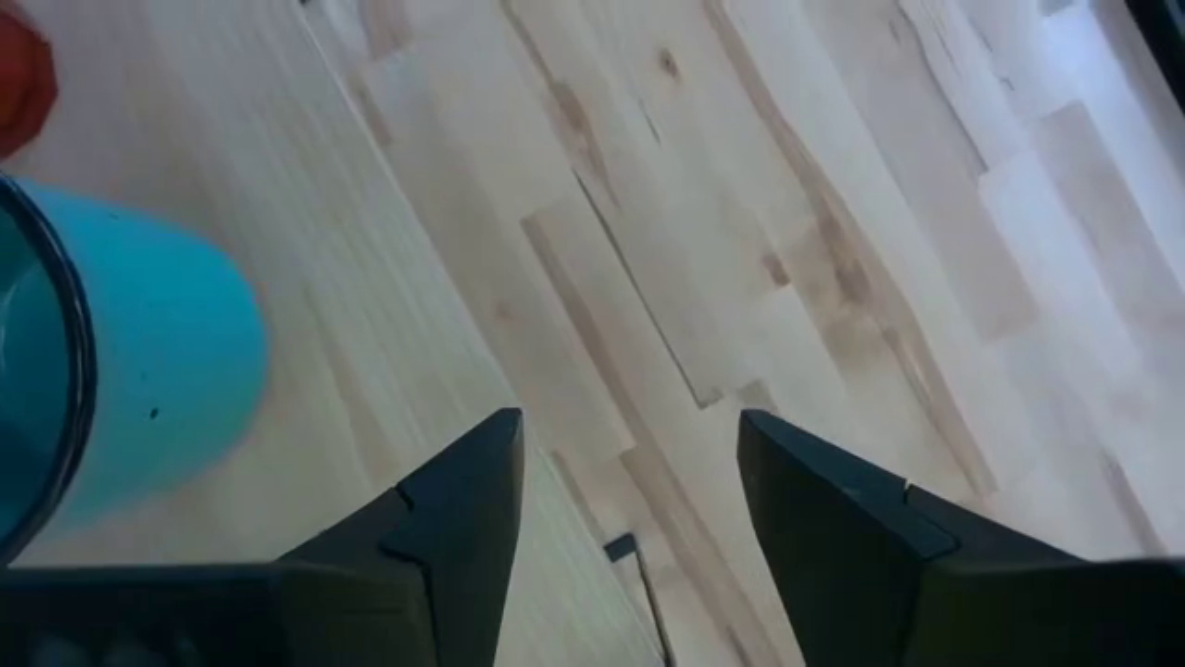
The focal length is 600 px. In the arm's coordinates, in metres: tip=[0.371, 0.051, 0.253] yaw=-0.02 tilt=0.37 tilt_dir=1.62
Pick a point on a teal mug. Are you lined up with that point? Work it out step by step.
Teal mug: at (112, 352)
Going straight down, the gripper lands at: (621, 370)
Gap right in the image ≈ -0.122 m
Gap up in the image ≈ 0.015 m
Image right, in the arm's axes = (cos(yaw), sin(yaw)) = (cos(-0.02), sin(-0.02)) = (1.000, -0.020)
Image up, in the arm's axes = (-sin(yaw), cos(yaw)) = (0.020, 1.000)
Move = gap right * image right + gap up * image up = -0.122 * (1.000, -0.020) + 0.015 * (0.020, 1.000) = (-0.122, 0.017) m
Target = tip + move = (0.371, 0.051) + (-0.122, 0.017) = (0.249, 0.068) m
Length of the move = sqrt((-0.122)^2 + 0.017^2) = 0.123 m
Lined up (within 0.02 m)? 0.123 >= 0.02, so no
